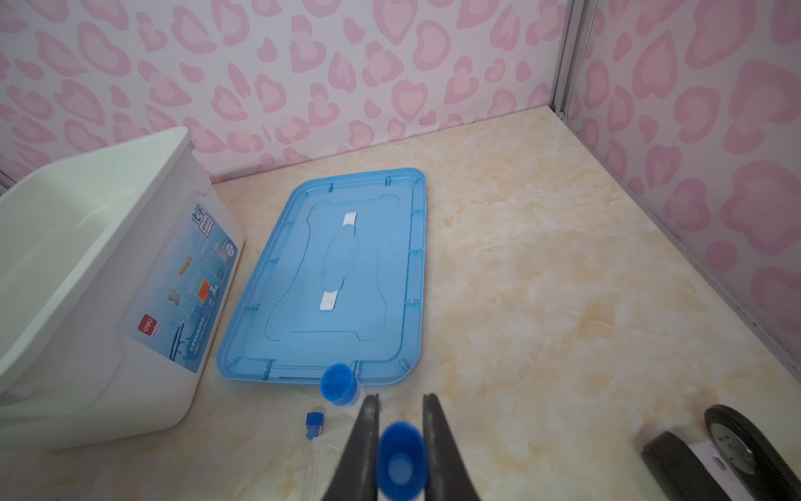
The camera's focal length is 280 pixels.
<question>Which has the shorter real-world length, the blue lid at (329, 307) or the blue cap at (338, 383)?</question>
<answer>the blue cap</answer>
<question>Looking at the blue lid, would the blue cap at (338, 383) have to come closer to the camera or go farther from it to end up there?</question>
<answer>farther</answer>
